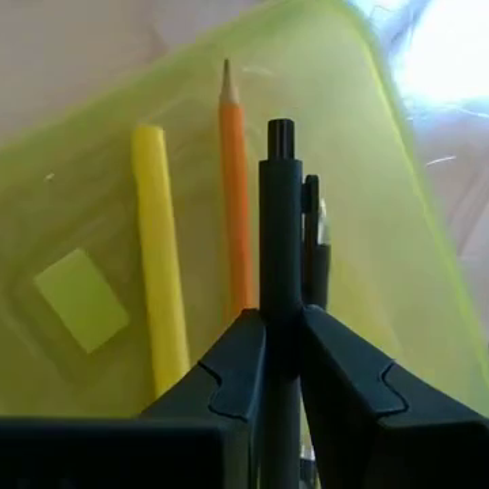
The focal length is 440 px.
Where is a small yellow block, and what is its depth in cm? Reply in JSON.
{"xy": [83, 302], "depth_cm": 11.8}
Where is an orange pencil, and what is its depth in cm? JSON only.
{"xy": [234, 204], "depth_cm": 14.1}
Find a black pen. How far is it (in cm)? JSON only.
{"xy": [279, 204], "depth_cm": 9.5}
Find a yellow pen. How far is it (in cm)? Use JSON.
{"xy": [156, 258], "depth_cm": 12.5}
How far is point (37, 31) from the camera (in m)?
0.111
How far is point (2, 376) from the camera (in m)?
0.105
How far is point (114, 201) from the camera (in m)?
0.124
